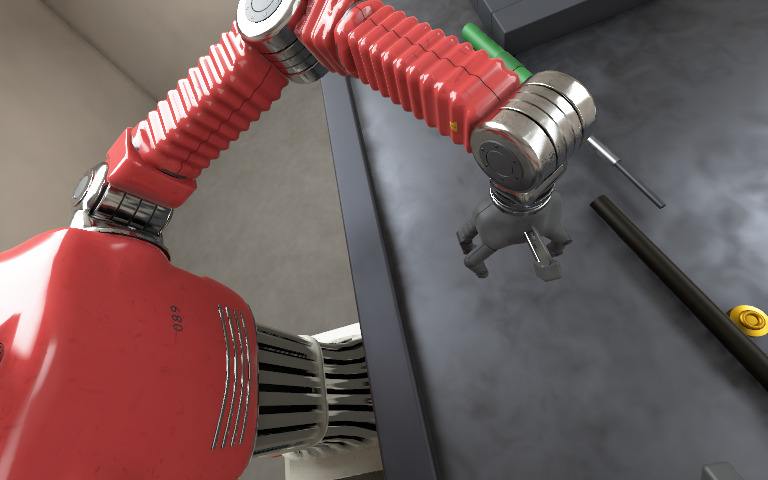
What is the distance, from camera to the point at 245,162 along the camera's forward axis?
207.7 centimetres

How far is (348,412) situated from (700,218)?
2.822 feet

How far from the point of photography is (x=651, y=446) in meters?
0.420

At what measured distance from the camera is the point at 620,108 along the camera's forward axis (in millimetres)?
626

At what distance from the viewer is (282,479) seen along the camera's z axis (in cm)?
125.7

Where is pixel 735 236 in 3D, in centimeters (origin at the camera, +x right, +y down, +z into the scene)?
(51.1, -0.5, 48.7)

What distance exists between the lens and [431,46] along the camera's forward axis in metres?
0.301

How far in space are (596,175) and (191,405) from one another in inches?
28.20

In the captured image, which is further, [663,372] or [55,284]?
[663,372]

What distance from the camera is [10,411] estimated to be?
0.280 m

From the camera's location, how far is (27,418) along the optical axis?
0.283 metres

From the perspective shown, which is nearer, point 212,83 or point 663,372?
point 212,83

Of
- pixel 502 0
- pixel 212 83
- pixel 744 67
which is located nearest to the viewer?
pixel 212 83

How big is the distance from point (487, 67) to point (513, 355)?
408 mm

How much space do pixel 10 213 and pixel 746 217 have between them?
2.263m

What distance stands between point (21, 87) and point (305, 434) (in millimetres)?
2096

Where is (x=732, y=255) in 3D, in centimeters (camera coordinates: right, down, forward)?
(49.8, 2.2, 47.9)

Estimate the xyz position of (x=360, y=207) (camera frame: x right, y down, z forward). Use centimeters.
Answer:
(-4.6, -6.4, 66.2)

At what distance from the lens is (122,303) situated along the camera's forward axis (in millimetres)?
390

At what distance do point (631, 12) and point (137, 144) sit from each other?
3.151 feet

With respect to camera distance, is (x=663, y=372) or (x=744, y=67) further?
(x=744, y=67)

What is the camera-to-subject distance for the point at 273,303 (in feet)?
5.219

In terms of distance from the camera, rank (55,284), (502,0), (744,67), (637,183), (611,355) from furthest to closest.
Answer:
(502,0) → (744,67) → (637,183) → (611,355) → (55,284)
